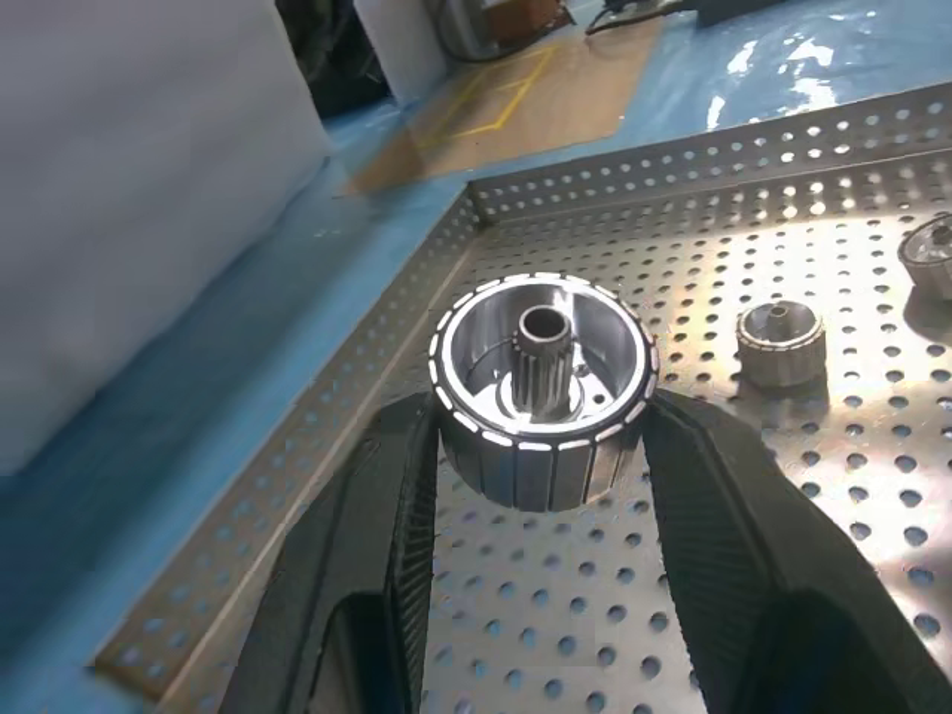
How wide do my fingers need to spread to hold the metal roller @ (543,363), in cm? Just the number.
3.7
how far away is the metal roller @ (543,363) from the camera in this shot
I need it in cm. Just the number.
9.5
